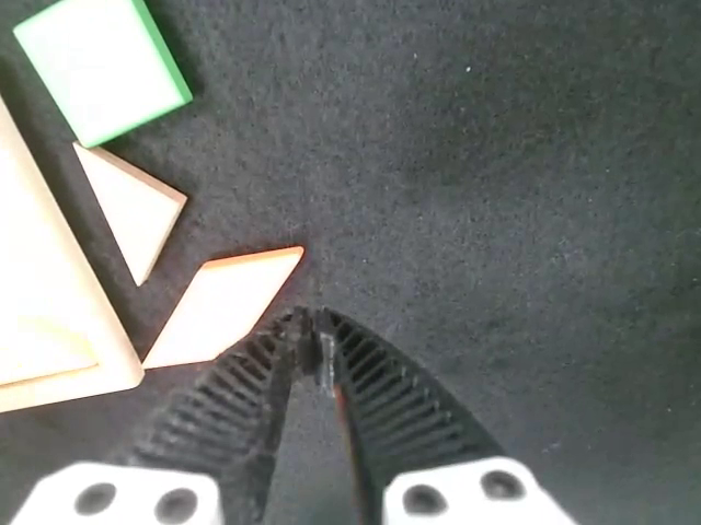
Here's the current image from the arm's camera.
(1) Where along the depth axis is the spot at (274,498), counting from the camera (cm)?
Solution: Around 21.7 centimetres.
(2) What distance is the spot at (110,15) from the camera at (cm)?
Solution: Around 13.2 centimetres.
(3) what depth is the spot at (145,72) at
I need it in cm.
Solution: Around 13.7 centimetres.
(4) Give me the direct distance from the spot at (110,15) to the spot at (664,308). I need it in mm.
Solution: Around 195 millimetres.
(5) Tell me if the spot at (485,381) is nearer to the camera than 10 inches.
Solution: Yes.
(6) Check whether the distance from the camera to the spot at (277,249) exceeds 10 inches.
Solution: No.
